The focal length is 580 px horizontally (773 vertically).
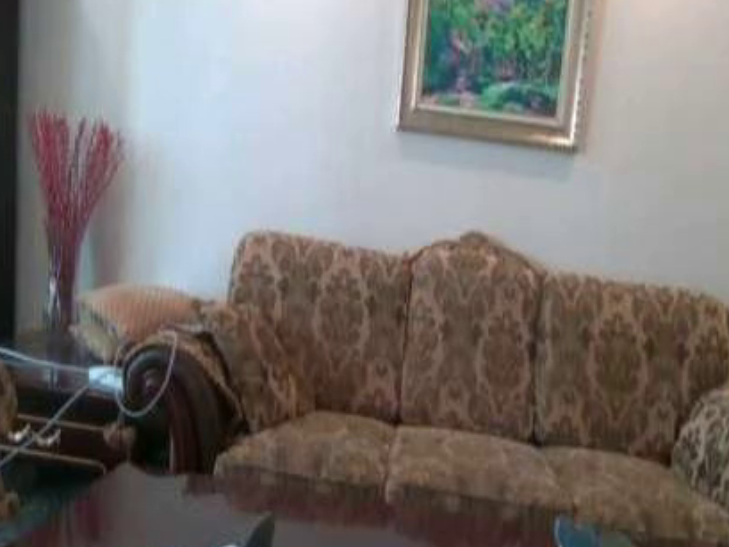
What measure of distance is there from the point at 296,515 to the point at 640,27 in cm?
222.2

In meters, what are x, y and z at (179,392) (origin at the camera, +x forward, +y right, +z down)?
(1.810, -0.578, 0.282)

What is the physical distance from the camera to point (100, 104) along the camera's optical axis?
2.798 metres

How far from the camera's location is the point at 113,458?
6.232ft

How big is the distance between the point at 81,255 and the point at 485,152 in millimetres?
1939

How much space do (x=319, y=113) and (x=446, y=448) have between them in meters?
1.335

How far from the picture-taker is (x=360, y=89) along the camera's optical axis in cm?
267.8

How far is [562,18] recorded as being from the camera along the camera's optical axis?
2.553 meters

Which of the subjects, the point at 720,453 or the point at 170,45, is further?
the point at 170,45

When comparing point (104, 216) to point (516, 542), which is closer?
point (516, 542)

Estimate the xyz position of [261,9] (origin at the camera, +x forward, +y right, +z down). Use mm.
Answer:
(2716, -464, -890)

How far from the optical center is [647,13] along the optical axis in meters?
2.543

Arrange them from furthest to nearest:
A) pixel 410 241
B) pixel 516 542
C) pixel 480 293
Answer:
pixel 410 241
pixel 480 293
pixel 516 542

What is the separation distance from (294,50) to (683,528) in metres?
2.110

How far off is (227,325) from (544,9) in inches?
66.65

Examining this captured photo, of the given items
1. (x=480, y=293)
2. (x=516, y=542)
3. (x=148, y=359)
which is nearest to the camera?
(x=516, y=542)

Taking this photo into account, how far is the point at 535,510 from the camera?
161.7cm

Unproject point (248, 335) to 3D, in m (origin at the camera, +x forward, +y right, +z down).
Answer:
(2.019, -0.400, 0.164)

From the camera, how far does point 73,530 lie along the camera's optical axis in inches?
42.03

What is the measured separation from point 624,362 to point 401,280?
0.913 meters

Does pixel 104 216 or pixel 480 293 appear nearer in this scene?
pixel 480 293

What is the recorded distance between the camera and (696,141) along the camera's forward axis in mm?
2526

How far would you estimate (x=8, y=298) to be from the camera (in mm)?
2795
